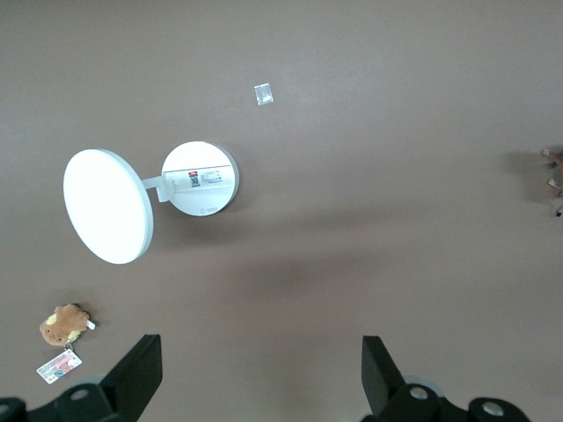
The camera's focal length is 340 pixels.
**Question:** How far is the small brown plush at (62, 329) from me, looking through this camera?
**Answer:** 23.6 in

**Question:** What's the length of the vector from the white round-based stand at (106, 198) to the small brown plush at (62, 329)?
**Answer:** 16.2 in

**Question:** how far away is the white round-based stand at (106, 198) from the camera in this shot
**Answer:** 13.1 in

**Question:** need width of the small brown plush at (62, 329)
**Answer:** 3.1 in

